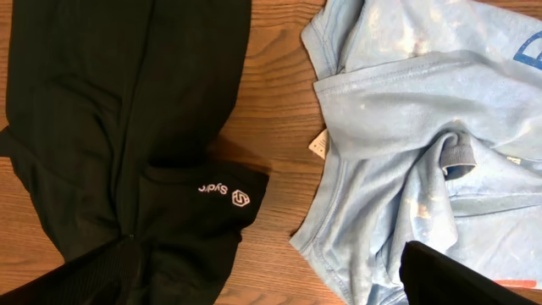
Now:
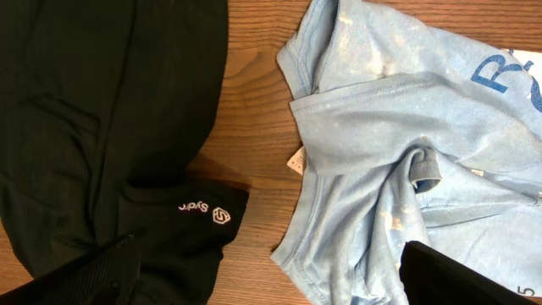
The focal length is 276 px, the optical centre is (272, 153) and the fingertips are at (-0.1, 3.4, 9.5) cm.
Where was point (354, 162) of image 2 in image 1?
[380, 146]
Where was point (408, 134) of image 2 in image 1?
[440, 117]
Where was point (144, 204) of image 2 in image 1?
[164, 184]
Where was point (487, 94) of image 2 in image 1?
[531, 74]
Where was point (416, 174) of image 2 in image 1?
[447, 159]
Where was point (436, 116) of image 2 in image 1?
[472, 98]
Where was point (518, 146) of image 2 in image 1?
out of view
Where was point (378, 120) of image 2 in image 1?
[408, 102]
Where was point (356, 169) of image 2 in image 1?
[381, 154]
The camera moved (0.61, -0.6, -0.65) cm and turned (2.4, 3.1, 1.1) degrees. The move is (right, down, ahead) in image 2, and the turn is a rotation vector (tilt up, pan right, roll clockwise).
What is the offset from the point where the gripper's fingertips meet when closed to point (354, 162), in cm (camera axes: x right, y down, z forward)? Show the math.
Same point in image 1: (380, 146)
Lens distortion: small
Corrected for the turn = (380, 146) rotated by (-2.4, -3.1, -1.1) degrees = (363, 156)
Shift in x = 363 − 354 = 9 px, too small to triangulate
Estimated depth ≈ 24.4 cm
Right of the camera = (x − centre x) × depth / focal length = (354 − 272) × 24.4 / 276 = 7.2 cm
Down from the camera = (y − centre y) × depth / focal length = (162 − 153) × 24.4 / 276 = 0.8 cm
Offset = (right, down, depth) − fingertips = (7.2, 0.8, 24.4) − (-0.1, 3.4, 9.5) = (7.3, -2.6, 14.9) cm
Between the fingers? no
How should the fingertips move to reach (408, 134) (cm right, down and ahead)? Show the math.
Same point in image 1: (440, 117)
Lens distortion: small
Corrected for the turn = (440, 117) rotated by (-2.4, -3.1, -1.1) degrees = (419, 127)
Shift in x = 419 − 408 = 11 px
Pixels from centre = 419 − 272 = 147 px
Depth = (focal length × move right − pixels from centre × move ahead) / shift = (276 × 0.61 − 147 × (-0.65)) / 11 = (168.36 − (-95.55)) / 11 = 263.91 / 11 = 24.0 cm
Right of the camera = (x − centre x) × depth / focal length = (408 − 272) × 24.0 / 276 = 11.8 cm
Down from the camera = (y − centre y) × depth / focal length = (134 − 153) × 24.0 / 276 = -1.7 cm
Offset = (right, down, depth) − fingertips = (11.8, -1.7, 24.0) − (-0.1, 3.4, 9.5) = (11.9, -5.1, 14.5) cm
Between the fingers? no
